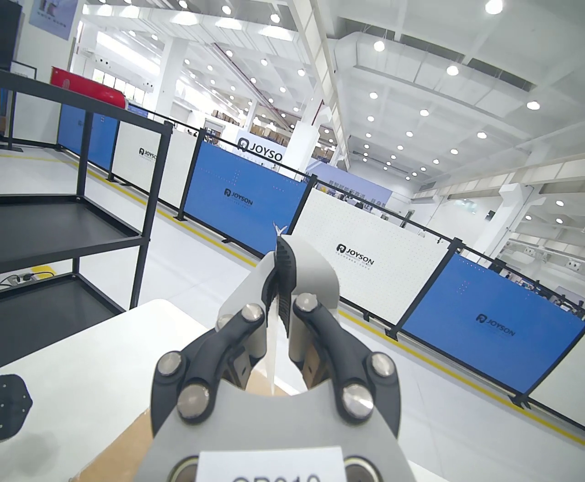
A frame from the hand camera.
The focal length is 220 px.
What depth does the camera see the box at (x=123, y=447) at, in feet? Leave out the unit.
0.7

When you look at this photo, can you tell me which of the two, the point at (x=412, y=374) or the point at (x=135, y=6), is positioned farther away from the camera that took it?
point at (x=135, y=6)

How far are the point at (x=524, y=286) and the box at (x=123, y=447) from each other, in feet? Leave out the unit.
9.4

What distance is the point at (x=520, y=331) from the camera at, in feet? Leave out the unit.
6.2

